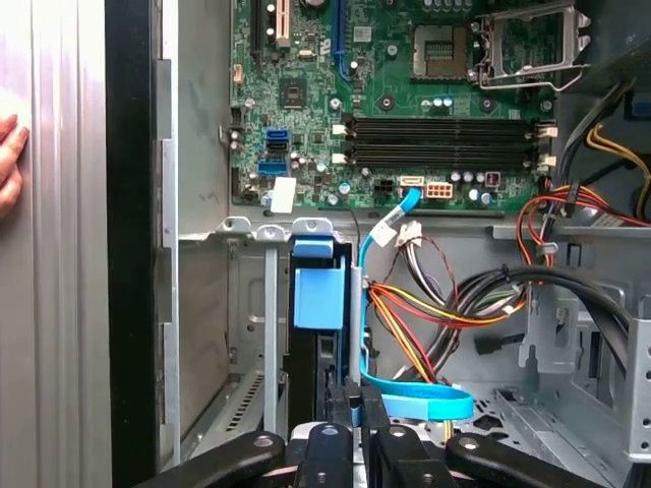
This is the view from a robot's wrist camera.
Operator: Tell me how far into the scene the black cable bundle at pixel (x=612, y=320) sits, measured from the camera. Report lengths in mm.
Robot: 213 millimetres.
